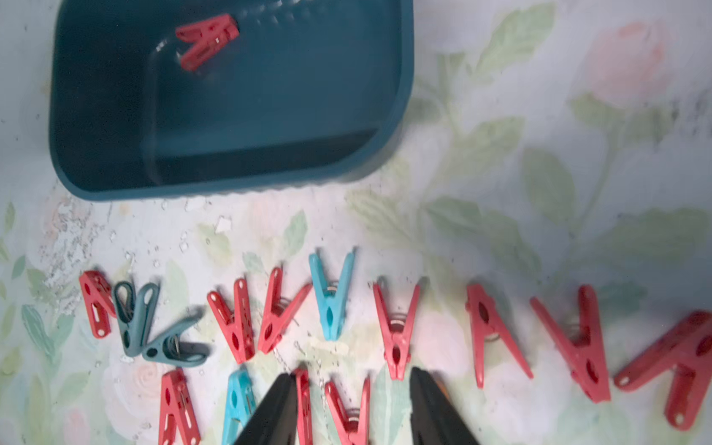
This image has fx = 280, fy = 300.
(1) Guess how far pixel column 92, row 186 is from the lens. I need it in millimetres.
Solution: 186 mm
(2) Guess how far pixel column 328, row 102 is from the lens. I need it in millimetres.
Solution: 212 mm
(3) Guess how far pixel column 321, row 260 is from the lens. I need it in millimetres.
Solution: 207 mm
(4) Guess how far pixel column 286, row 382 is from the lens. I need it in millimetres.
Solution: 86 mm
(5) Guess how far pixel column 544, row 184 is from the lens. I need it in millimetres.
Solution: 179 mm
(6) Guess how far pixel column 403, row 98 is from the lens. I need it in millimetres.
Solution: 132 mm
